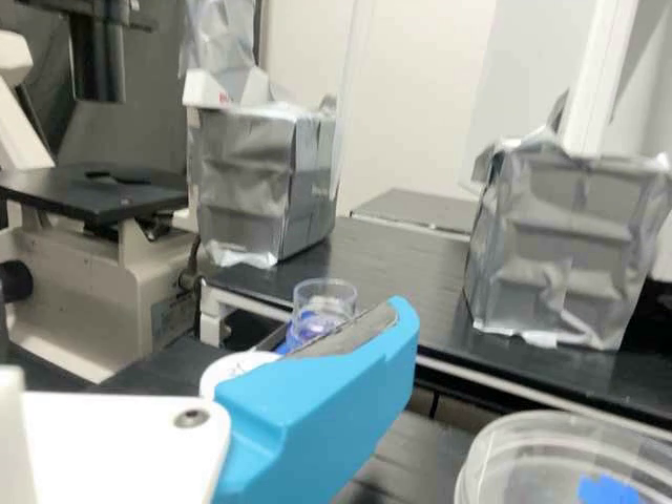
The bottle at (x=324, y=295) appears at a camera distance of 24 cm.
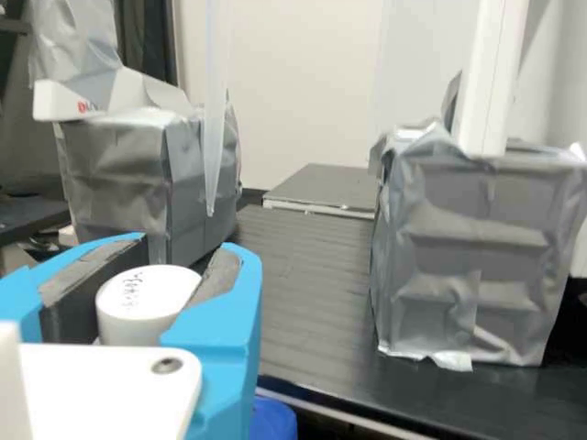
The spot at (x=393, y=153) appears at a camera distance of 21 cm.
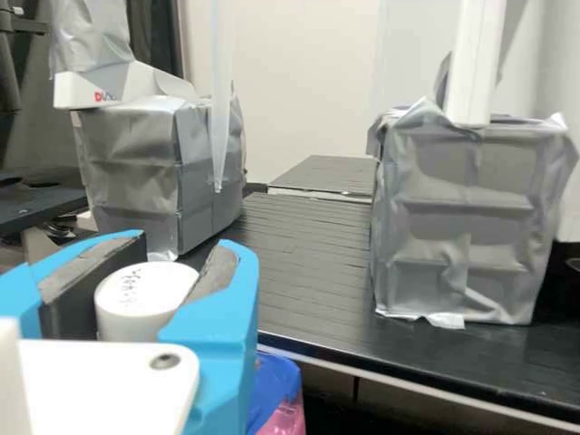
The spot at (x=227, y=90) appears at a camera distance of 26 cm.
